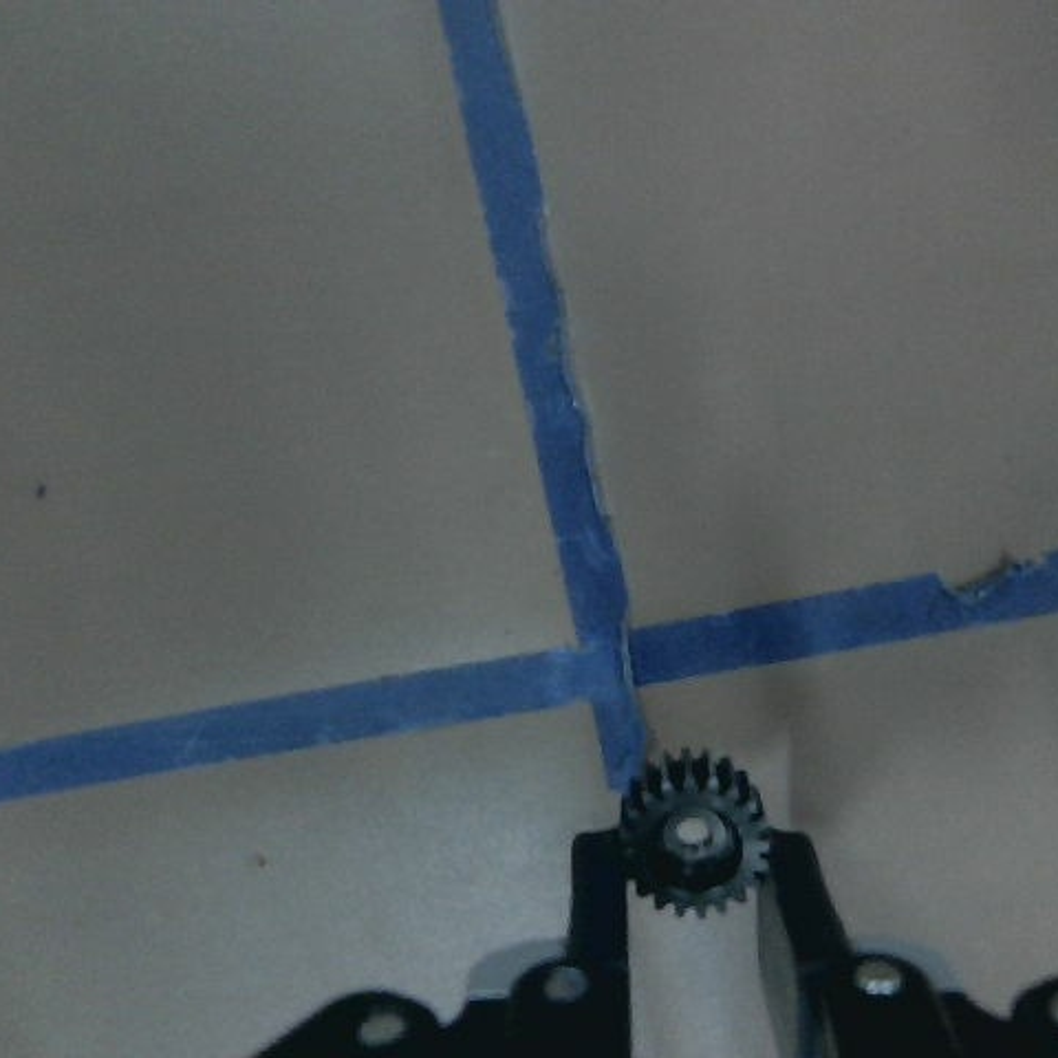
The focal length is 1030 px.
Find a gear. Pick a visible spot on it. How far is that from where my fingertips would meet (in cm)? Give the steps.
Where the fingertips would meet: at (690, 898), depth: about 16.0 cm
Gear: at (695, 838), depth: about 15.4 cm
Forward = object depth - fingertip depth = 15.4 - 16.0 = -0.6 cm
Right of the fingertips: about 0.0 cm
Down from the fingertips: about -1.1 cm
Straight-line distance = sqrt(forward^2 + right^2 + down^2) = sqrt((-0.6)^2 + 0.0^2 + (-1.1)^2) = 1.3 cm
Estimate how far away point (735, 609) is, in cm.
16.9
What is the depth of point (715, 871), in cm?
15.1
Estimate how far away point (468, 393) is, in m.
0.169
